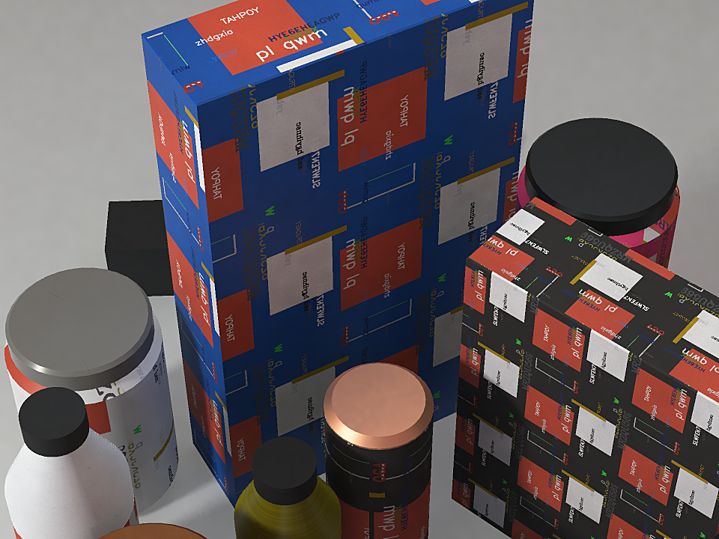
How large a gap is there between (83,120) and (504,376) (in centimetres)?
44.3

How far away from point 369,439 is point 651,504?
0.457ft

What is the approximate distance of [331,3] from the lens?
0.74m

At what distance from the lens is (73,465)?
2.458 ft

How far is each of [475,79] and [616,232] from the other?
145mm

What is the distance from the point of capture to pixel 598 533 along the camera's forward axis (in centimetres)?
83.6

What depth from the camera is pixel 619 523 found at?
818 millimetres

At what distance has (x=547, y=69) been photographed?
3.837 feet

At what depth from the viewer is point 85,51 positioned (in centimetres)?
118.5

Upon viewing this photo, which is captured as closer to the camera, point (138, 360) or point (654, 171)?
point (138, 360)

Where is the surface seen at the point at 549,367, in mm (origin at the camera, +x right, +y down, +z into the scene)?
(90, 46, 782)

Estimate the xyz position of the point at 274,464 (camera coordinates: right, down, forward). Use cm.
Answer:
(-3.9, 9.0, 76.7)

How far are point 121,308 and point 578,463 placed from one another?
0.794 feet

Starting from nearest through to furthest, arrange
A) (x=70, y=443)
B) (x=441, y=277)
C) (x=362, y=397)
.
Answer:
(x=70, y=443)
(x=362, y=397)
(x=441, y=277)

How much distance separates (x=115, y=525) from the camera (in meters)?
0.78

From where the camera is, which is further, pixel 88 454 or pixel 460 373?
pixel 460 373

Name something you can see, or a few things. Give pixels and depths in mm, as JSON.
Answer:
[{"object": "bottle", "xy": [67, 473], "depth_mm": 749}, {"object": "jar", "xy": [101, 362], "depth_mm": 818}]

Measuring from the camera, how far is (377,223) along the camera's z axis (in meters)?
0.81
